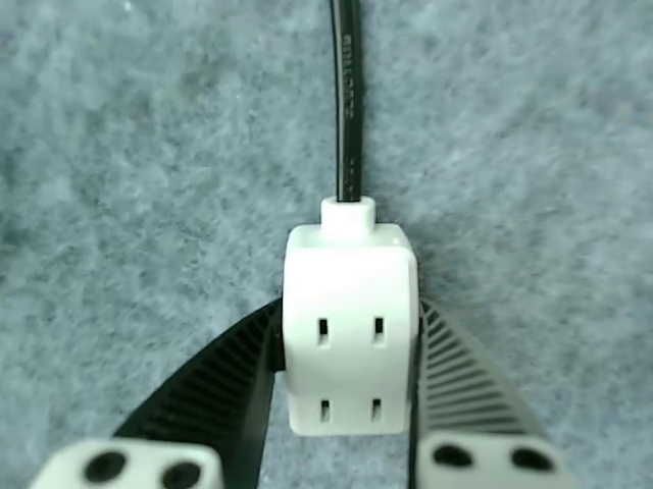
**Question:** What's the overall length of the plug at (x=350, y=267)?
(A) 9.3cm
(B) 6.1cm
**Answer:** B

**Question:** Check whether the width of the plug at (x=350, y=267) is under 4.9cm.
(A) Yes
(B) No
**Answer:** A

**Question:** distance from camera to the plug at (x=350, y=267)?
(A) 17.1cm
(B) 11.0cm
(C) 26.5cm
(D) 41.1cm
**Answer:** B

